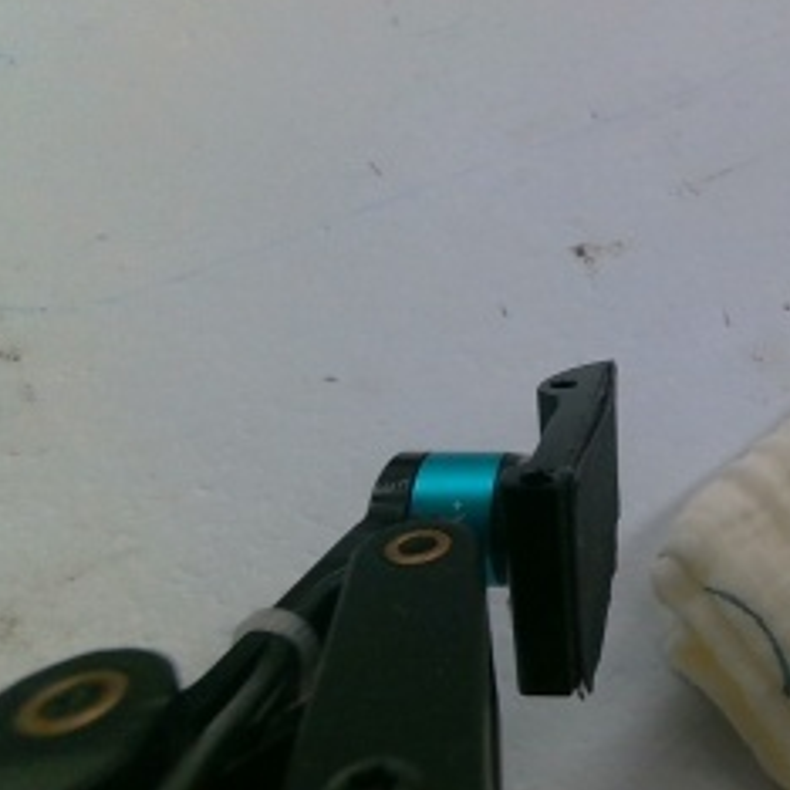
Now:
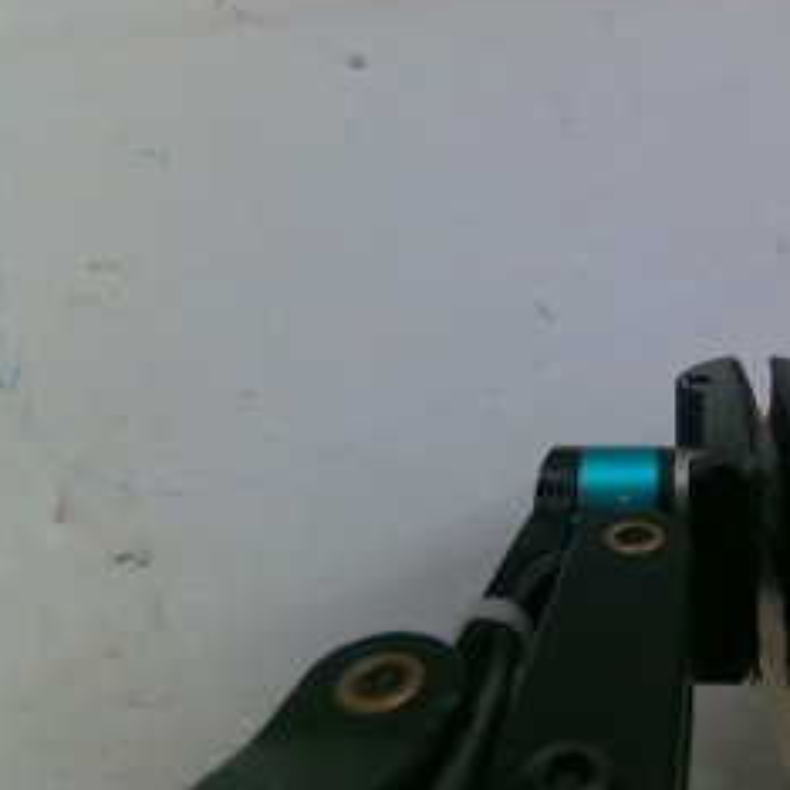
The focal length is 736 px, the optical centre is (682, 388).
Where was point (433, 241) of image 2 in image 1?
[273, 118]
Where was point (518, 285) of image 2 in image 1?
[350, 149]
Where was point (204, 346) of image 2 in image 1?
[60, 202]
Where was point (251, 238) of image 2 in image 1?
[101, 120]
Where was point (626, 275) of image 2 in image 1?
[450, 139]
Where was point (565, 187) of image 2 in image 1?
[396, 74]
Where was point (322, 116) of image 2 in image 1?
[165, 23]
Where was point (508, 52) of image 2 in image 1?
out of view
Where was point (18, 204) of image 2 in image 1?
out of view
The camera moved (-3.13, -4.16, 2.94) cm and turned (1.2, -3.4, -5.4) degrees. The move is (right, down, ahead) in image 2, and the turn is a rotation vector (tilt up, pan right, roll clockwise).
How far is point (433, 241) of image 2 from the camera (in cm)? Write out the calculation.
Match in image 1: (273, 118)
Lens distortion: small
With the camera's turn undone = (273, 118) rotated by (-1.2, 3.4, 5.4) degrees = (356, 109)
Parallax in y = 109 − 241 = -132 px
Pixels from centre = 109 − 388 = -279 px
Depth = (focal length × move down − pixels from centre × move ahead) / parallax = (736 × (-4.16) − (-279) × 2.94) / (-132) = (-3061.76 − (-820.26)) / (-132) = -2241.5 / (-132) = 17.0 cm
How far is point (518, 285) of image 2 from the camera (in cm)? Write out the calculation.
Match in image 1: (350, 149)
Lens distortion: small
With the camera's turn undone = (350, 149) rotated by (-1.2, 3.4, 5.4) degrees = (426, 144)
Parallax in y = 144 − 285 = -141 px
Pixels from centre = 144 − 388 = -244 px
Depth = (focal length × move down − pixels from centre × move ahead) / parallax = (736 × (-4.16) − (-244) × 2.94) / (-141) = (-3061.76 − (-717.36)) / (-141) = -2344.4 / (-141) = 16.6 cm
